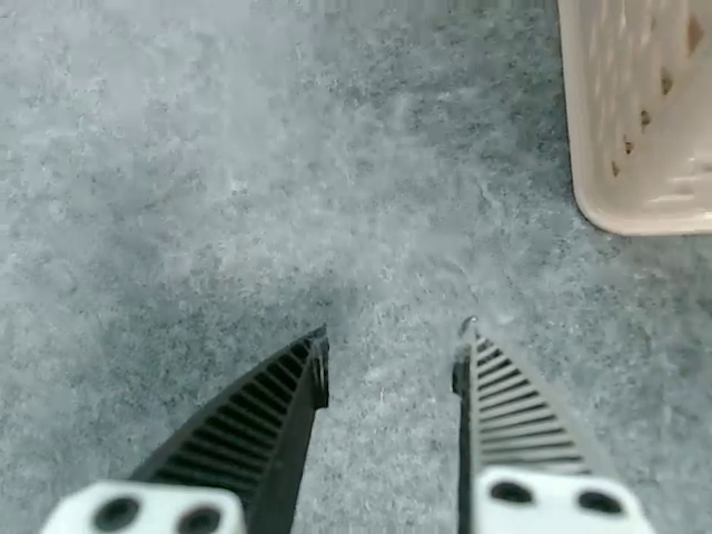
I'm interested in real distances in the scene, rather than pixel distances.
The point at <63, 408> and the point at <592, 340> are twenty-one centimetres apart.
The point at <67, 352> and the point at <98, 246> are five centimetres apart.
The point at <266, 180> and the point at <327, 149> are three centimetres apart.
The z-distance from the camera to the point at <592, 340> is eighteen centimetres.
